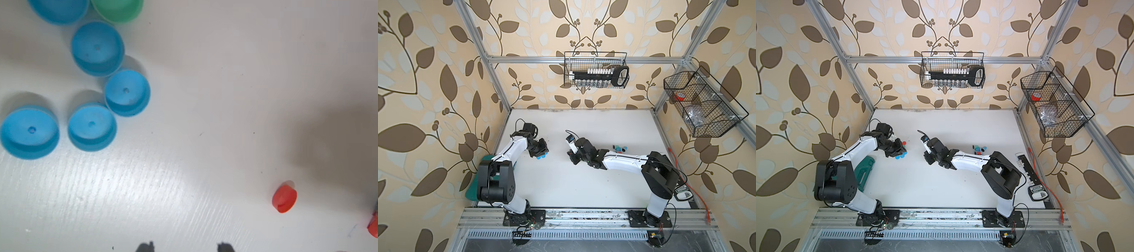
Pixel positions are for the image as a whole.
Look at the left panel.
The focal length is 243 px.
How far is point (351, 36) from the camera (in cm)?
21.5
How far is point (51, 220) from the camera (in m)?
0.149
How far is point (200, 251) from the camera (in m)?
0.220
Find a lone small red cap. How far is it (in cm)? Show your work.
Pixel: (283, 199)
Endpoints: (276, 209), (292, 188)
Size in pixels = √((292 - 276)² + (209 - 188)²) = 26 px
Physical size ≈ 2.6 cm
Distance = focal length · physical size / size in pixels = 243 · 2.6 / 26 = 24.3 cm
